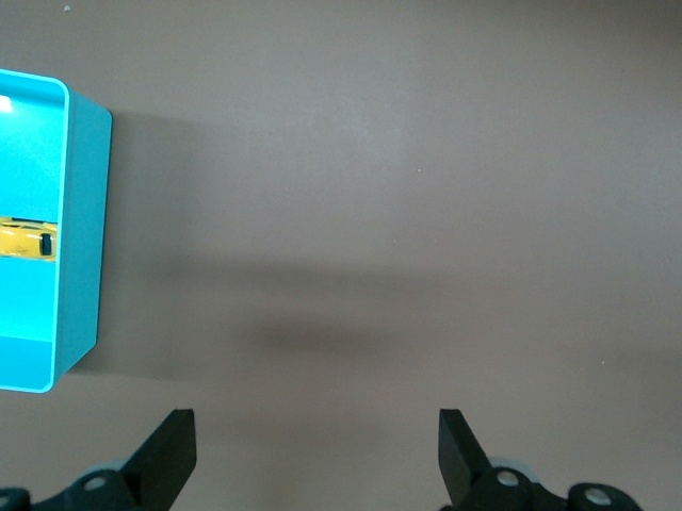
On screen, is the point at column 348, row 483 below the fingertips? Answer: Yes
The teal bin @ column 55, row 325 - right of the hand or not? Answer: No
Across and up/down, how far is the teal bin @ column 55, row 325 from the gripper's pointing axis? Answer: Left: 28.7 cm, then down: 2.7 cm
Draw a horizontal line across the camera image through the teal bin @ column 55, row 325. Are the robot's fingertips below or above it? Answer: Below
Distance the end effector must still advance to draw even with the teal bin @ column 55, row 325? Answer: Around 25.6 cm
